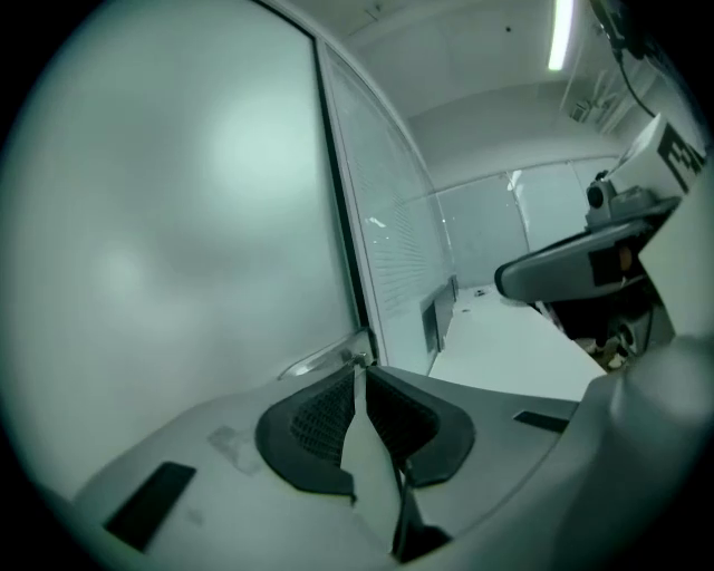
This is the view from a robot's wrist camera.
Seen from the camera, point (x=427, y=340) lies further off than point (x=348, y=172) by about 0.353 m.
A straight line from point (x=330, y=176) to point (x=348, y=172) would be 0.045 m long.
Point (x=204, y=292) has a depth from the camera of 0.128 m.
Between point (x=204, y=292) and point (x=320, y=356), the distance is 0.162 m.
